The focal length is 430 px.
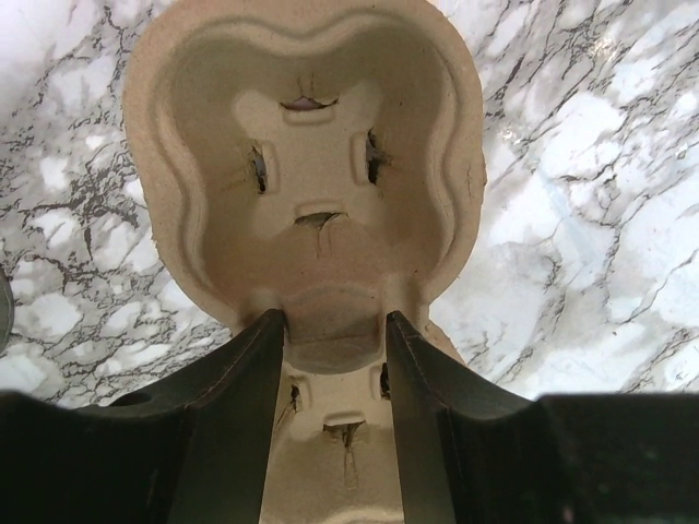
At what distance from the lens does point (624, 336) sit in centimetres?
24.6

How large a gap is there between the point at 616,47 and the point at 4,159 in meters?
0.270

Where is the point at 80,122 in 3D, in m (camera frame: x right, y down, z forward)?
(-0.114, -0.060, 0.177)

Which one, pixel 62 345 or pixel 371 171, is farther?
pixel 62 345

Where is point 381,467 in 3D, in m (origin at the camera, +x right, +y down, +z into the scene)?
(0.013, 0.091, 0.194)

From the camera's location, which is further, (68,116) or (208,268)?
(68,116)

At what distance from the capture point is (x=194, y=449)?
62 millimetres

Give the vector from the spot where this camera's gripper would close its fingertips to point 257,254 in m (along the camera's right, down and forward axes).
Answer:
(-0.029, -0.023, 0.011)

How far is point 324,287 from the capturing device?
0.145 metres

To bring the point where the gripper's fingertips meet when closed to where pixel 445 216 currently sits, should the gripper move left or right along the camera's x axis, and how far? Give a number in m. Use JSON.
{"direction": "right", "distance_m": 0.037}

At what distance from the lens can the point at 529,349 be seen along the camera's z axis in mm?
242

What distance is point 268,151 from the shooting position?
163 mm

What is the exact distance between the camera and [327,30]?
4.65 inches

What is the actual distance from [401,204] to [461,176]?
3.2cm

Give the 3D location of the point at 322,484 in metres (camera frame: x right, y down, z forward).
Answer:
(-0.013, 0.097, 0.189)

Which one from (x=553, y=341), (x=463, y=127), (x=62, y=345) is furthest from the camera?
(x=553, y=341)

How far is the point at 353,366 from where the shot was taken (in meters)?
0.157

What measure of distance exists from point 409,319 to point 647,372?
0.650 feet

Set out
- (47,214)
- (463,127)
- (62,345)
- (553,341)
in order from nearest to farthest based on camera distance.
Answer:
(463,127), (47,214), (62,345), (553,341)

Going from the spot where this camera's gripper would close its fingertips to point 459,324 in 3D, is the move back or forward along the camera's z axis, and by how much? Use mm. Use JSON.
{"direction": "forward", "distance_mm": 82}

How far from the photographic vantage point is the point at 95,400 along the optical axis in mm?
225

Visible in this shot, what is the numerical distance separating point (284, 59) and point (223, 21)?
0.020 m

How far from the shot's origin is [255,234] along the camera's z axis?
165 mm

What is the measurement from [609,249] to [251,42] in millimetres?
202

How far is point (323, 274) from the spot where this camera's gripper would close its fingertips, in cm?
1.7

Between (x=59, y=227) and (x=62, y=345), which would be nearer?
(x=59, y=227)

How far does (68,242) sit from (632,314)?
0.971 ft
